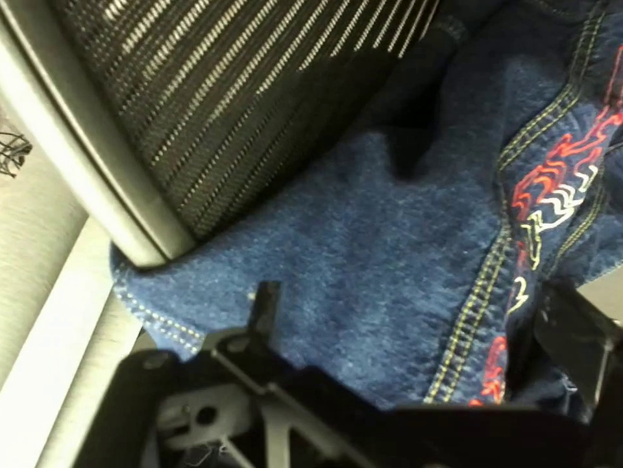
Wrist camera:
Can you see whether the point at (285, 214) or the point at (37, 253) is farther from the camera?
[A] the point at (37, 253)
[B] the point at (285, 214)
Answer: [A]
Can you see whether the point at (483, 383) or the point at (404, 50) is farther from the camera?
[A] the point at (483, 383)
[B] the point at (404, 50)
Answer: [B]
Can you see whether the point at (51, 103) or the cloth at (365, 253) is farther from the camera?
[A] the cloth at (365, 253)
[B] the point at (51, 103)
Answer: [A]
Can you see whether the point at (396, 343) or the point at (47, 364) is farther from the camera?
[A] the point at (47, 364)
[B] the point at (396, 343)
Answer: [A]
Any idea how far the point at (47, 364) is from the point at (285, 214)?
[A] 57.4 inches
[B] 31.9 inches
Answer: [B]
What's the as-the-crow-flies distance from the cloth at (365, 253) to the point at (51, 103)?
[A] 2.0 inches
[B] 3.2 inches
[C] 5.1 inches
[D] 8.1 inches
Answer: [C]
